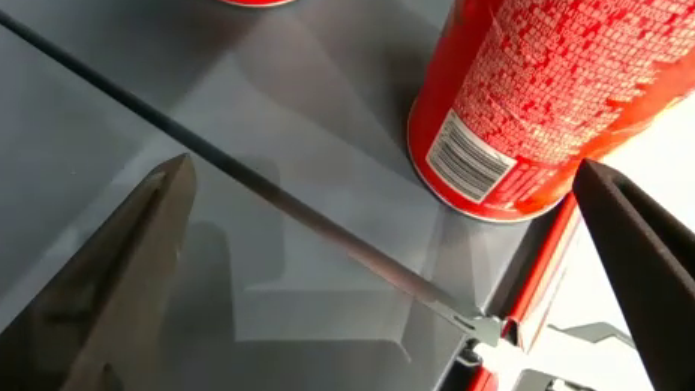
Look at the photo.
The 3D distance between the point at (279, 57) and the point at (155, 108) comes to 5.3 cm.
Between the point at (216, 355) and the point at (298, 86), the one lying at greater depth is the point at (298, 86).
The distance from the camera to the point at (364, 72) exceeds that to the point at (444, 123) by 5.0 cm.
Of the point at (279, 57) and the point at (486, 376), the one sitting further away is the point at (279, 57).
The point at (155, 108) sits 19.0 cm from the camera.
